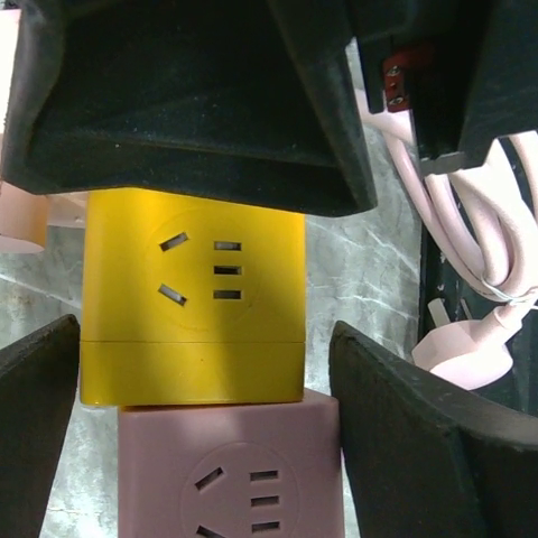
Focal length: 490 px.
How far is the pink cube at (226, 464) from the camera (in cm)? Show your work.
Actual size ≈ 5.5 cm
Endpoints: (119, 464), (340, 464)
Apparent size = 340 - 119 = 221 px
Depth = focal length × actual size / apparent size = 490 × 5.5 / 221 = 12.2 cm
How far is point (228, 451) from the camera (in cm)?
11.6
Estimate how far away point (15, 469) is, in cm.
10.2
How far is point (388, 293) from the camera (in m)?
0.222
